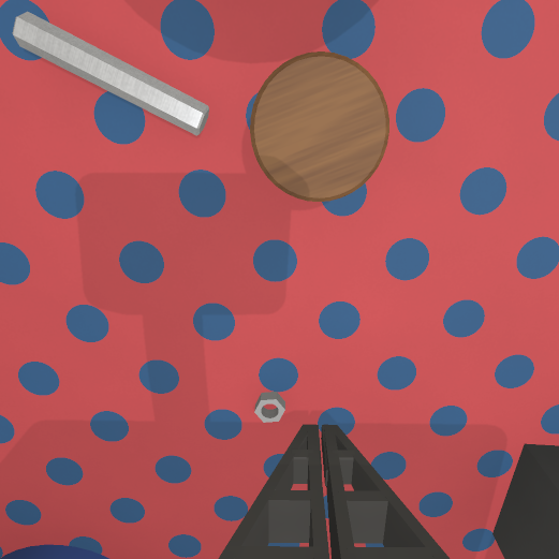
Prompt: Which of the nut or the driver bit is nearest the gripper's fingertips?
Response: The nut

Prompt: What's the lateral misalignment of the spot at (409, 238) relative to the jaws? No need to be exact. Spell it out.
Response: Three centimetres to the right

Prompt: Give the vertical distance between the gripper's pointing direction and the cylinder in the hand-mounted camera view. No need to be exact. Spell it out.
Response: Nine centimetres up

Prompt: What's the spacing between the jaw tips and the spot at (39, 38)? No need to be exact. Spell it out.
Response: Fourteen centimetres

